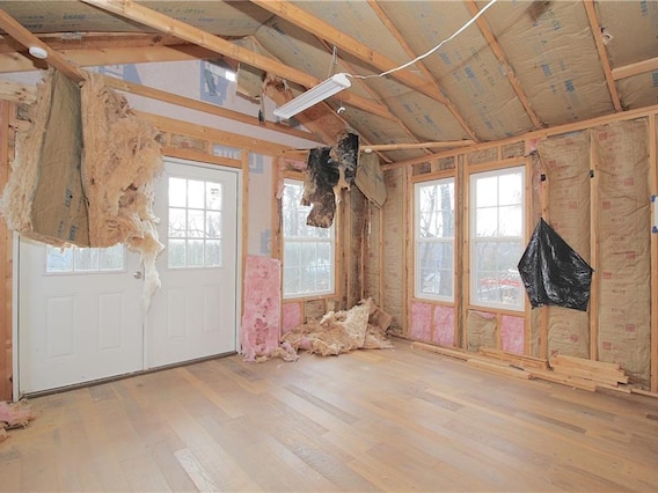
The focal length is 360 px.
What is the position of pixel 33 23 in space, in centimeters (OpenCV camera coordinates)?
(-227, -171, 268)

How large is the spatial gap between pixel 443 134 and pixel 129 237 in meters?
3.67

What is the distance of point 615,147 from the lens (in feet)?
11.2

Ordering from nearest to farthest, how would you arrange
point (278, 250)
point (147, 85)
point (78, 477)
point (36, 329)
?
point (78, 477)
point (36, 329)
point (147, 85)
point (278, 250)

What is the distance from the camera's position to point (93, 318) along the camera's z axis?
10.8 ft

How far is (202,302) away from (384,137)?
3.21 meters

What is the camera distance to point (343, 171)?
15.0 ft

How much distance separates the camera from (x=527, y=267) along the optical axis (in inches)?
152

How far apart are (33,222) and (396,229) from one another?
4.15 meters

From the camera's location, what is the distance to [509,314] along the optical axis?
4.06 meters

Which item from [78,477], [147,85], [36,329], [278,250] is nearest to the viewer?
[78,477]

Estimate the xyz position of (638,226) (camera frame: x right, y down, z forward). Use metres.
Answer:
(2.82, -0.19, 3.30)

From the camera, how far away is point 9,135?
2908 mm

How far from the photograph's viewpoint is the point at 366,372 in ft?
12.2

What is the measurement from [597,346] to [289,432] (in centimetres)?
307

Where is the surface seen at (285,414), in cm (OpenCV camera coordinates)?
(-34, 130, 273)

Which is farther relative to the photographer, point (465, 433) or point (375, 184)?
point (375, 184)

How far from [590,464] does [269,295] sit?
328 cm

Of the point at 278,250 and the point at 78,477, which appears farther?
the point at 278,250

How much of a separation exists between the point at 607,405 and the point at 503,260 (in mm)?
1675

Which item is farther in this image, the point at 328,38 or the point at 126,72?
the point at 126,72

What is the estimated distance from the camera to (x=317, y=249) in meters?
5.15

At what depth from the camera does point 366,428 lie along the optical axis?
2.55 metres
